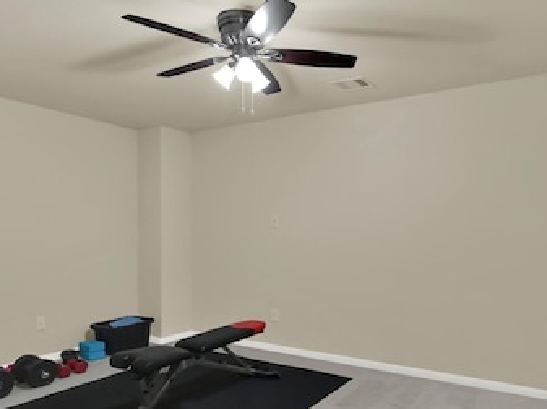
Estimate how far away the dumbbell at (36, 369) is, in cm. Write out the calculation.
Edge pixels: (9, 369), (58, 369)
Actual size ≈ 38.8 cm
Apparent size = 58 - 9 = 49 px
Focal length ≈ 460 px
Distance from the camera = focal length × actual size / apparent size = 460 × 38.8 / 49 = 364.2 cm
